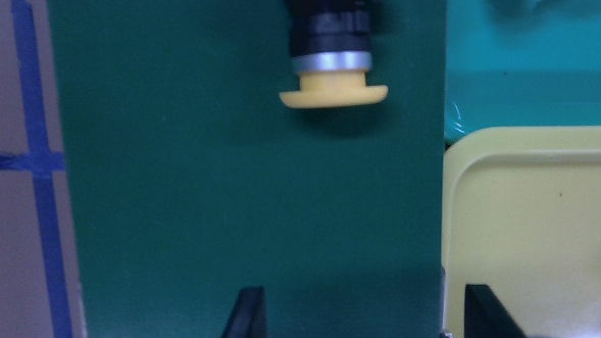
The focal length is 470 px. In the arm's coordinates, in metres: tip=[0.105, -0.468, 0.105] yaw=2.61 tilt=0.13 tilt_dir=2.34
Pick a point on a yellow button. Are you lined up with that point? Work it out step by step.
Yellow button: pixel (330, 34)
Where the gripper would land: (345, 260)
Gap right in the picture: about -0.007 m
Gap up in the picture: about 0.091 m
Picture right, in the arm's axes = (cos(yaw), sin(yaw)) = (cos(2.61), sin(2.61)) = (-0.862, 0.507)
Picture up, in the arm's axes = (-sin(yaw), cos(yaw)) = (-0.507, -0.862)
Move = gap right * picture right + gap up * picture up = -0.007 * (-0.862, 0.507) + 0.091 * (-0.507, -0.862) = (-0.040, -0.082) m
Goal = tip + move = (0.105, -0.468) + (-0.040, -0.082) = (0.065, -0.550) m
Length of the move = sqrt((-0.040)^2 + (-0.082)^2) = 0.091 m
Lined up (within 0.02 m)? 0.091 >= 0.02, so no
